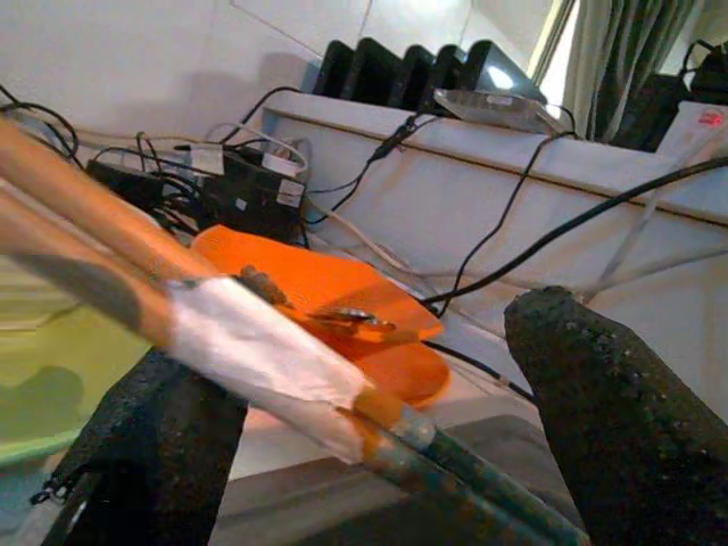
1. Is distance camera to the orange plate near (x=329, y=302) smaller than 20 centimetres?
no
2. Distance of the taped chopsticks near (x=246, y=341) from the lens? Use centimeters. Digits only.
6.3
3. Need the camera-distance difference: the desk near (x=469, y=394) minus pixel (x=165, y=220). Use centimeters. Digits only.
-10.9
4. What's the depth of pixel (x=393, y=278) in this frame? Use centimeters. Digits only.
53.0
